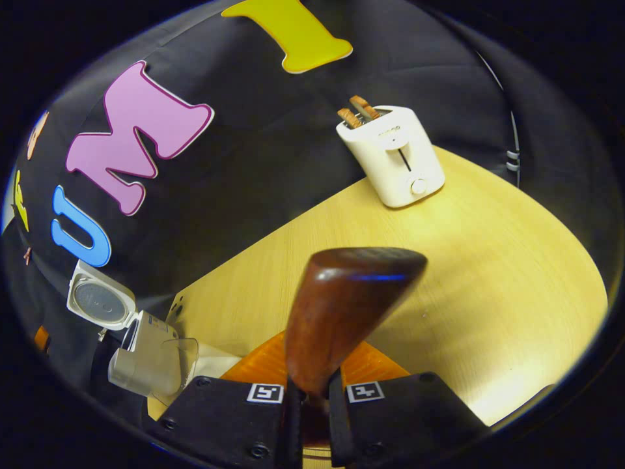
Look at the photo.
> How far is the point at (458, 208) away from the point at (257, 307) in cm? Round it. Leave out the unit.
40
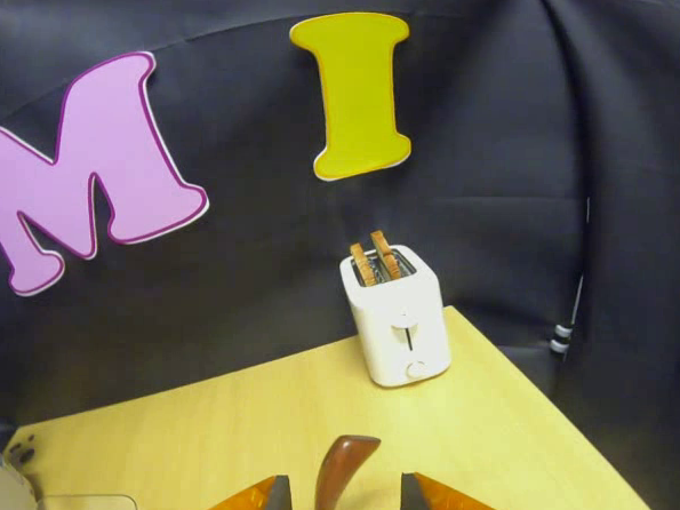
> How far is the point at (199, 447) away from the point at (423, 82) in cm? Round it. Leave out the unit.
70
